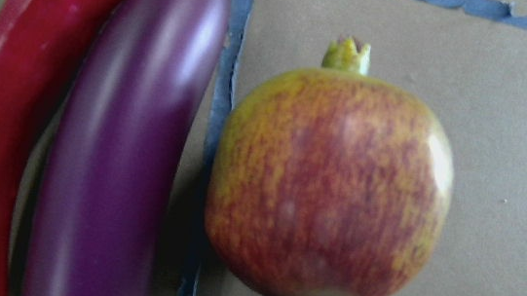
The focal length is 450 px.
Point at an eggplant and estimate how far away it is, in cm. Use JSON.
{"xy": [149, 66], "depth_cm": 14.2}
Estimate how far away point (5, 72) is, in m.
0.150
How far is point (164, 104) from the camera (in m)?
0.145
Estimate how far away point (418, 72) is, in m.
0.201
